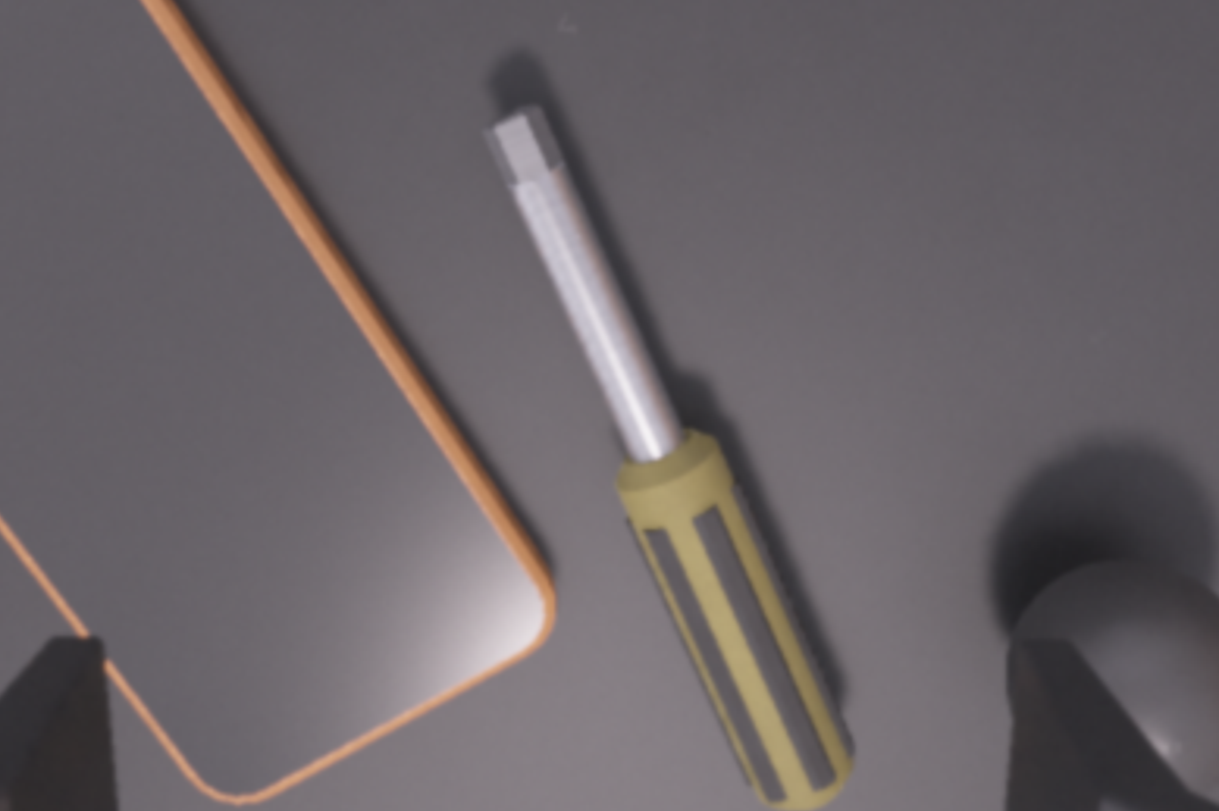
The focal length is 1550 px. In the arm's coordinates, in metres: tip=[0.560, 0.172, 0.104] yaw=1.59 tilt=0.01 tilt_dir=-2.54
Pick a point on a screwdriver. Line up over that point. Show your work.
Screwdriver: pixel (684, 508)
Spot straight below the gripper: (581, 350)
Offset right in the image ≈ 0.017 m
Offset up in the image ≈ -0.020 m
Image right, in the arm's axes = (cos(yaw), sin(yaw)) = (cos(1.59), sin(1.59)) = (-0.019, 1.000)
Image up, in the arm's axes = (-sin(yaw), cos(yaw)) = (-1.000, -0.019)
Move = offset right × image right + offset up × image up = 0.017 × (-0.019, 1.000) + (-0.020) × (-1.000, -0.019) = (0.020, 0.017) m
Goal = tip + move = (0.560, 0.172) + (0.020, 0.017) = (0.580, 0.189) m
Distance to move = √(0.020² + 0.017²) = 0.026 m
Lined up already (within 0.02 m)? 0.026 ≥ 0.02, so no
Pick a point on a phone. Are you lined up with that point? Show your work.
Phone: pixel (123, 327)
Spot straight below the gripper: (581, 350)
Offset right in the image ≈ -0.073 m
Offset up in the image ≈ 0.005 m
Image right, in the arm's axes = (cos(yaw), sin(yaw)) = (cos(1.59), sin(1.59)) = (-0.019, 1.000)
Image up, in the arm's axes = (-sin(yaw), cos(yaw)) = (-1.000, -0.019)
Move = offset right × image right + offset up × image up = -0.073 × (-0.019, 1.000) + 0.005 × (-1.000, -0.019) = (-0.004, -0.073) m
Goal = tip + move = (0.560, 0.172) + (-0.004, -0.073) = (0.556, 0.099) m
Distance to move = √((-0.004)² + (-0.073)²) = 0.073 m
Lined up (within 0.02 m)? 0.073 ≥ 0.02, so no
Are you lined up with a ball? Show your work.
Ball: pixel (1157, 659)
Spot straight below the gripper: (581, 350)
Offset right in the image ≈ 0.088 m
Offset up in the image ≈ -0.038 m
Image right, in the arm's axes = (cos(yaw), sin(yaw)) = (cos(1.59), sin(1.59)) = (-0.019, 1.000)
Image up, in the arm's axes = (-sin(yaw), cos(yaw)) = (-1.000, -0.019)
Move = offset right × image right + offset up × image up = 0.088 × (-0.019, 1.000) + (-0.038) × (-1.000, -0.019) = (0.036, 0.089) m
Goal = tip + move = (0.560, 0.172) + (0.036, 0.089) = (0.596, 0.261) m
Distance to move = √(0.036² + 0.089²) = 0.096 m
Lined up (within 0.02 m)? 0.096 ≥ 0.02, so no
